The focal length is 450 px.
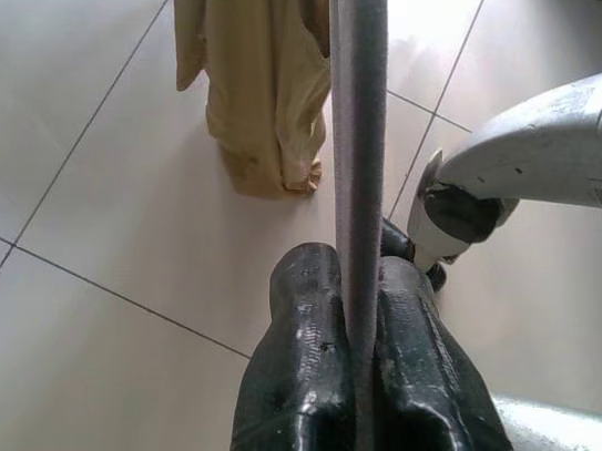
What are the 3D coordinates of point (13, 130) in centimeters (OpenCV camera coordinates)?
(-51.8, -17.2, 79.8)

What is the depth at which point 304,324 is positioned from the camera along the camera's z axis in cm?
6.7

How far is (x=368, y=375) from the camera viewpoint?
65 mm

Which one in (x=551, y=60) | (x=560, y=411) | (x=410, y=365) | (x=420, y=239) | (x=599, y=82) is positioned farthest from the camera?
(x=551, y=60)

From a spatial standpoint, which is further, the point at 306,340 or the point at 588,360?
the point at 588,360

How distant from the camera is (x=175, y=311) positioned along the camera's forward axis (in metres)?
0.78

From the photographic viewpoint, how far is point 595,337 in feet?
2.73

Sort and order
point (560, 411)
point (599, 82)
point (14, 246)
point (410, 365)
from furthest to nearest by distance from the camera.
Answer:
point (14, 246) > point (599, 82) > point (560, 411) > point (410, 365)

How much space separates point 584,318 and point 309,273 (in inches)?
37.15

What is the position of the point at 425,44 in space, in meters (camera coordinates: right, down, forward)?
(0.254, -0.371, 0.911)

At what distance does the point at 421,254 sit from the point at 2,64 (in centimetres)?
82.6

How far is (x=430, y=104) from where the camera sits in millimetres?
888

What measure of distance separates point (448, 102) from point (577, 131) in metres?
0.63

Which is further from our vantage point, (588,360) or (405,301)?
(588,360)

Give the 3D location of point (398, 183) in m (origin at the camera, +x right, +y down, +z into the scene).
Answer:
(0.186, -0.080, 0.853)

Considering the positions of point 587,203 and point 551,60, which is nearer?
point 587,203

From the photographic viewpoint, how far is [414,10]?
3.030 feet

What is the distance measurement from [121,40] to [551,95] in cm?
77.5

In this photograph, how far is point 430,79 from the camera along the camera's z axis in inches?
35.35

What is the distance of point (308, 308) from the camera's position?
0.07 meters

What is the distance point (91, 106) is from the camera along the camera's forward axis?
32.05 inches

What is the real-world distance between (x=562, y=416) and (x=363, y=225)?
20.8cm
